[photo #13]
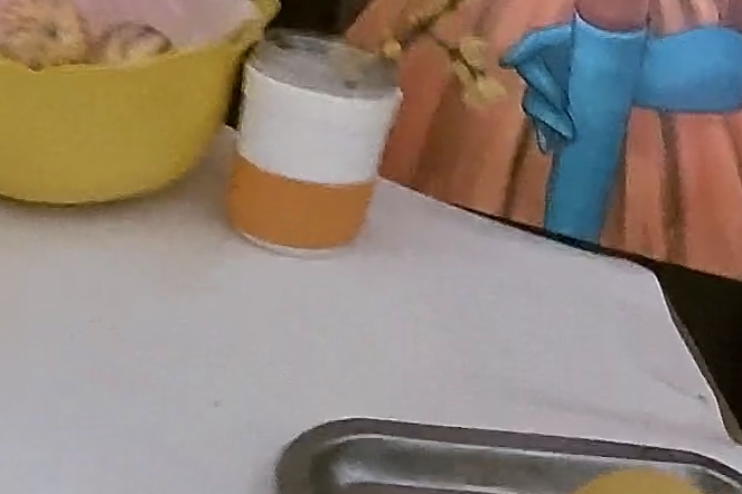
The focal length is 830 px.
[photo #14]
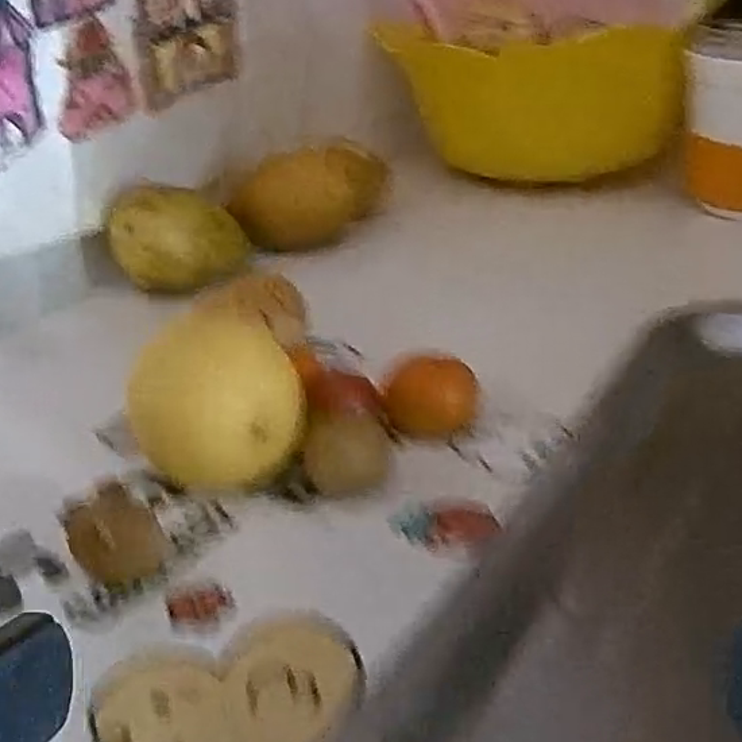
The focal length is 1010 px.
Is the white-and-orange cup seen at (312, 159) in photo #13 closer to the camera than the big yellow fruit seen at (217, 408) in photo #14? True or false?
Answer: False.
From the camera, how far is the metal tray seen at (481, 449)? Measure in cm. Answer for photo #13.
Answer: 31
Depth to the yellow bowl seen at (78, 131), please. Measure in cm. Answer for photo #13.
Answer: 38
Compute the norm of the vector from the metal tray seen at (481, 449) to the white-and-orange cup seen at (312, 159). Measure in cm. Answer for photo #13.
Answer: 18
